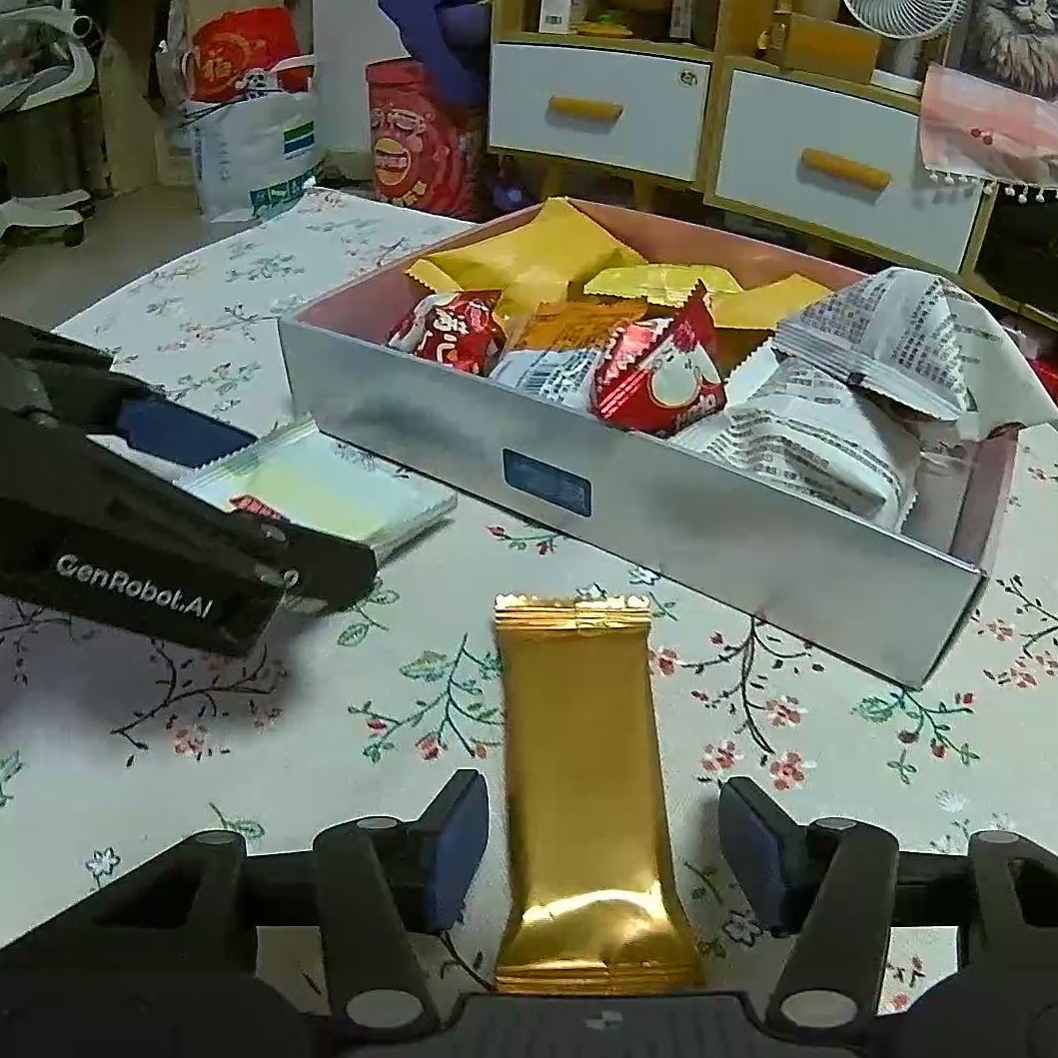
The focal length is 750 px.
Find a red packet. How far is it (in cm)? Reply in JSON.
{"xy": [655, 379], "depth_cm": 19.0}
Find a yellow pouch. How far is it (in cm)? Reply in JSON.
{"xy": [544, 257], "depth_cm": 29.8}
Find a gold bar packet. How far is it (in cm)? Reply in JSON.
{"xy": [594, 915], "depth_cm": 12.7}
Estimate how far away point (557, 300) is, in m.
0.296
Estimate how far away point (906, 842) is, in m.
0.169
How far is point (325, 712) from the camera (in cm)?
18.5
